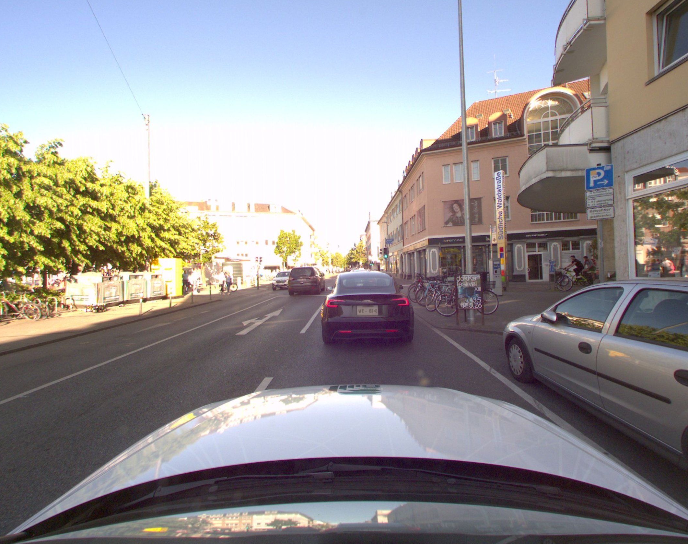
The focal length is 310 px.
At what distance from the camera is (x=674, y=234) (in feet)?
24.3

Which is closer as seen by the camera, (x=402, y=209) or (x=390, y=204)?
(x=402, y=209)

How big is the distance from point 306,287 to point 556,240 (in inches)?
744

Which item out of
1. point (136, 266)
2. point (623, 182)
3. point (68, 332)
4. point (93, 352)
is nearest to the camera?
point (93, 352)

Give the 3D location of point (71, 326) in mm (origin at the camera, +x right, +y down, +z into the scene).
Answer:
(-8673, 1713, 10244)

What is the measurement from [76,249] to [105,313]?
3.75 metres

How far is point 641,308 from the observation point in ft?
7.99

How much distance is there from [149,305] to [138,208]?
5564 millimetres

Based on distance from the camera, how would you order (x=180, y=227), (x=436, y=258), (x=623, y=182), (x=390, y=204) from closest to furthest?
(x=623, y=182), (x=180, y=227), (x=436, y=258), (x=390, y=204)

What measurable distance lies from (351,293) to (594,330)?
364 centimetres

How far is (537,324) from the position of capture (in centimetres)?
367

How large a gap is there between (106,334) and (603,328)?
11033 millimetres

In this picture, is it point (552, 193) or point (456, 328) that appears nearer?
point (456, 328)

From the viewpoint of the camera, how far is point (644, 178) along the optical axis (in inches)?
289

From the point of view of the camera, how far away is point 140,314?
12508 mm

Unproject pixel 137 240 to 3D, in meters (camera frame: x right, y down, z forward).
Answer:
(-10.99, -1.67, 16.97)

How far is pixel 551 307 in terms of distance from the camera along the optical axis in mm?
3504

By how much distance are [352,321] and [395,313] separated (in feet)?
2.57

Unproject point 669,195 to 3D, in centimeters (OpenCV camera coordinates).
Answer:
(785, -181, 738)

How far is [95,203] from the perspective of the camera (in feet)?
46.7

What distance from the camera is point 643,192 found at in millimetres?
6906

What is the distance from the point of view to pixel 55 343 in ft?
26.9

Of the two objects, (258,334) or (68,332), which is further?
(68,332)
